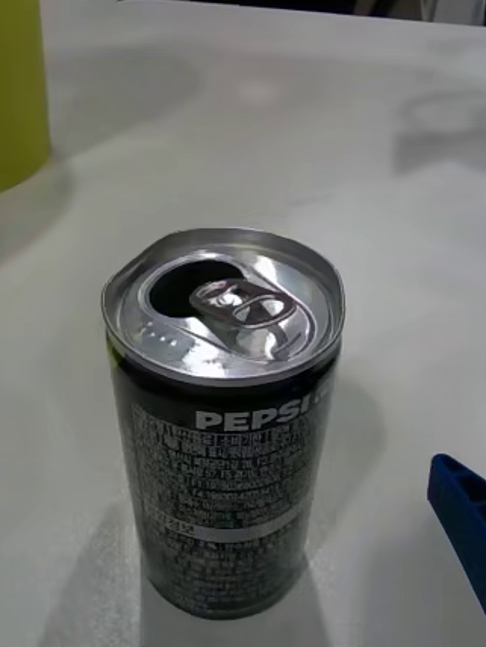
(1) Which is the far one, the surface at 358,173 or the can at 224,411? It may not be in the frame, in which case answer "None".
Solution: the surface at 358,173
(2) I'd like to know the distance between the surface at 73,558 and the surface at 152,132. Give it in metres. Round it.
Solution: 0.34 m
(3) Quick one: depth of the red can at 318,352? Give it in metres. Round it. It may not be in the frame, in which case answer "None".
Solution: None
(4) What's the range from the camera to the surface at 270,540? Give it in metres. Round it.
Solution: 0.15 m
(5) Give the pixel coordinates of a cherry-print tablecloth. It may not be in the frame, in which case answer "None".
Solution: None
